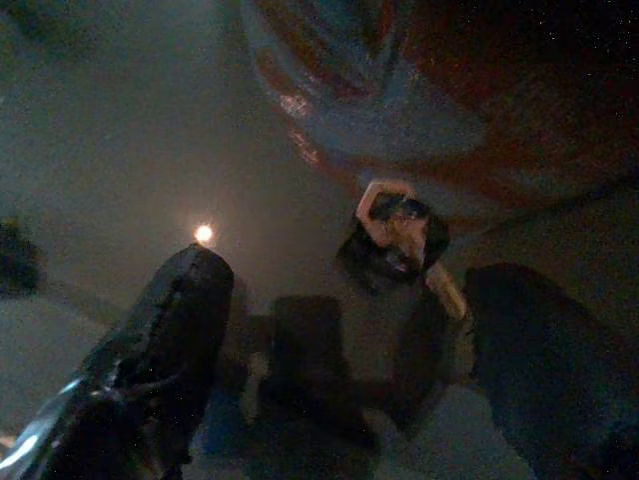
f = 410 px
At what distance from the camera does pixel (572,452) appear, in inches?

That's 2.4 in.

Determine whether pixel (615,426) or pixel (492,275) is closer to the camera.

Pixel (615,426) is nearer.

what is distance of pixel (400,339) to the camera
In inches, please.

Roughly 5.5 in.

Estimate the camera's range to pixel (524,403). In inches, please.

I'd estimate 2.8 in.

Which is closer: pixel (395,354), pixel (216,298)?

Pixel (216,298) is closest.

